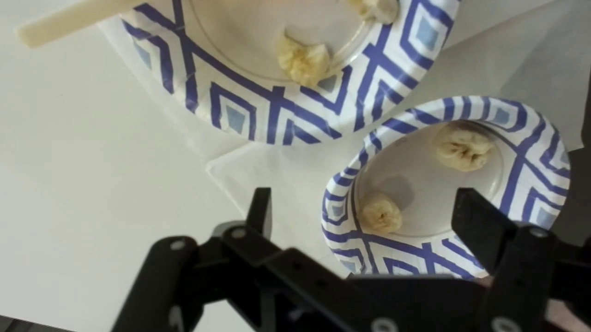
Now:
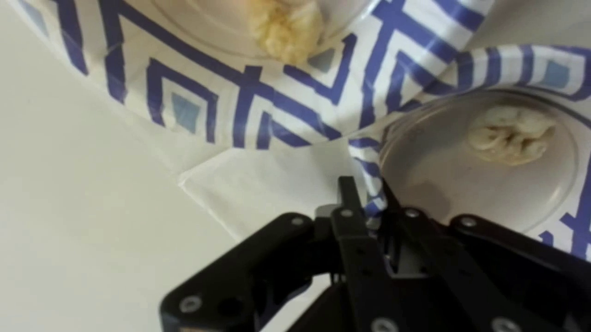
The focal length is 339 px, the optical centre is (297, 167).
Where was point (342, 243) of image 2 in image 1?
on the gripper
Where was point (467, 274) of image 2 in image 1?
on the gripper
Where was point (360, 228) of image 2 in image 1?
on the gripper
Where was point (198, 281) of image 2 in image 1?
on the gripper
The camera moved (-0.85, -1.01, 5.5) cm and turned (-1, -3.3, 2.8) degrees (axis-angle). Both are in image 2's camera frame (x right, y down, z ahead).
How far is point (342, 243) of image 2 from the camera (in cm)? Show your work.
Match in image 1: it moves with the camera, so can't triangulate
Depth by eye ≈ 10.1 cm
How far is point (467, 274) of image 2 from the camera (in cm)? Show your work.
Match in image 1: it moves with the camera, so can't triangulate
Depth by eye ≈ 8.7 cm
